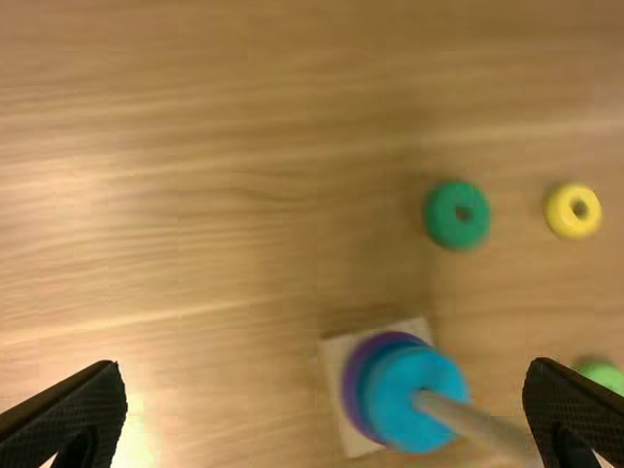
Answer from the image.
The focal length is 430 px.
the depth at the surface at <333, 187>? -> 34.5 centimetres
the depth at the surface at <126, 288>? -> 30.3 centimetres
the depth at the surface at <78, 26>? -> 32.6 centimetres
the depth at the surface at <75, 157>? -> 31.0 centimetres
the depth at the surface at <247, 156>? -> 33.5 centimetres
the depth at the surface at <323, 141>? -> 34.9 centimetres
